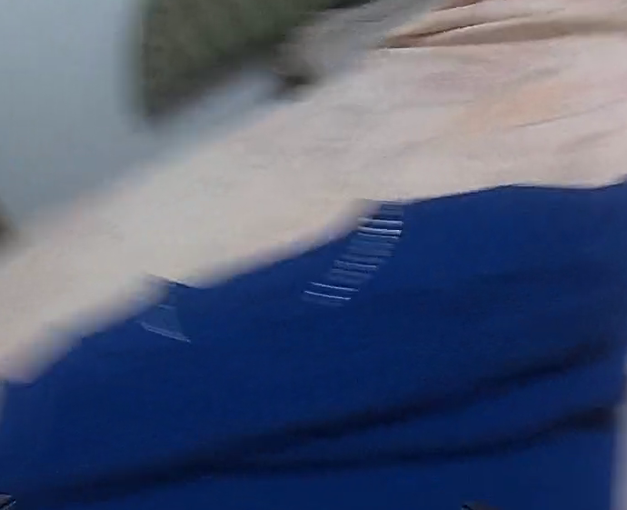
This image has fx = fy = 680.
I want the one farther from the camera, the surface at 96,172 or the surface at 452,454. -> The surface at 96,172
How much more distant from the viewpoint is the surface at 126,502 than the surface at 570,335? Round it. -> Approximately 2 inches
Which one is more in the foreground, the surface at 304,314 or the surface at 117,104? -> The surface at 304,314
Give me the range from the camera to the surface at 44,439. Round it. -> Approximately 15 inches
